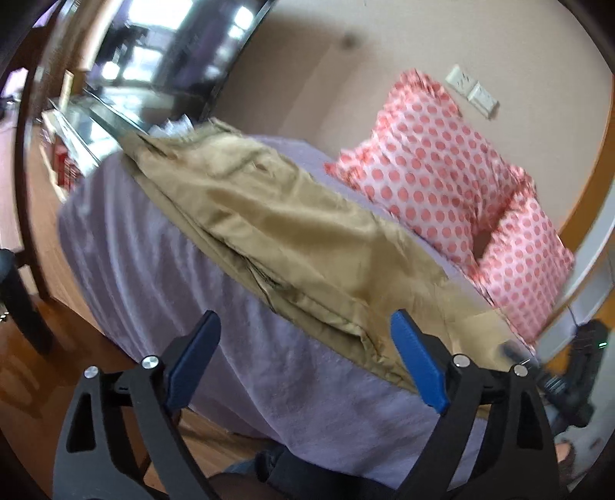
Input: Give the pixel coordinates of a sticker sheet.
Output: No sticker sheet in this image
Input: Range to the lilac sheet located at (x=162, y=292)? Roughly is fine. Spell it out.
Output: Seventeen centimetres
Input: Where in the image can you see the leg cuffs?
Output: Leg cuffs not visible
